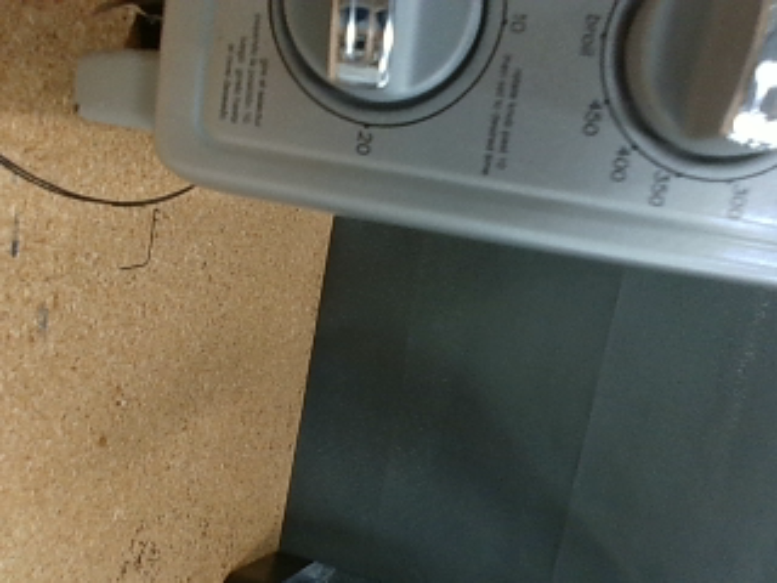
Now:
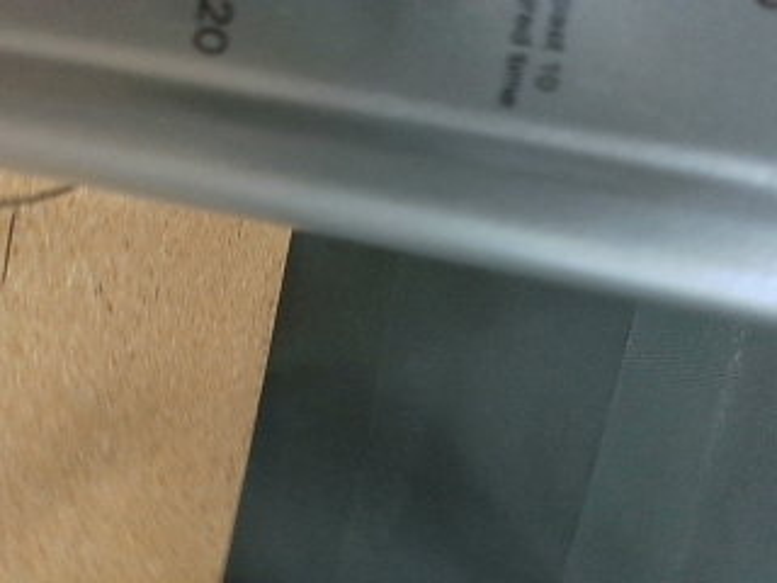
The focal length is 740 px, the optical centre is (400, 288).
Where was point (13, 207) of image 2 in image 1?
[155, 203]
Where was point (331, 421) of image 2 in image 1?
[371, 375]
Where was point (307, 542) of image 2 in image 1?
[353, 478]
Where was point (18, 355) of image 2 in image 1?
[156, 313]
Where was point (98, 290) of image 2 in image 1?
[203, 265]
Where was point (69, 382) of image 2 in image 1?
[185, 335]
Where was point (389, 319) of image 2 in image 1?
[417, 288]
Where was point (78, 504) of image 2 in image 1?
[189, 430]
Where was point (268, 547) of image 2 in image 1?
[320, 483]
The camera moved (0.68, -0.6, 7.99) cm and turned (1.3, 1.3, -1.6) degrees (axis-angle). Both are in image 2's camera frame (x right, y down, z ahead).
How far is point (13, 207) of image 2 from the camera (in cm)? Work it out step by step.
In image 1: (155, 203)
Lens distortion: small
Without the rotation = (155, 203) rotated by (-1.3, -1.3, 1.6) degrees = (139, 212)
Disparity in x = 139 - 13 = 126 px
Pixels from centre = 139 - 400 = -261 px
Depth = (focal length * move right - pixels from centre * move ahead) / disparity = (740 * 0.68 - (-261) * 7.99) / 126 = (503.2 - (-2085.39)) / 126 = 2588.59 / 126 = 20.5 cm
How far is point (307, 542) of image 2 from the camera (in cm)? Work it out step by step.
In image 1: (353, 478)
Lens distortion: small
Without the rotation = (353, 478) rotated by (-1.3, -1.3, 1.6) degrees = (330, 495)
Disparity in y = 495 - 542 = -47 px
Pixels from centre = 495 - 288 = 207 px
Depth = (focal length * move down - pixels from centre * move ahead) / disparity = (740 * (-0.6) - 207 * 7.99) / (-47) = (-444 - 1653.93) / (-47) = -2097.93 / (-47) = 44.6 cm
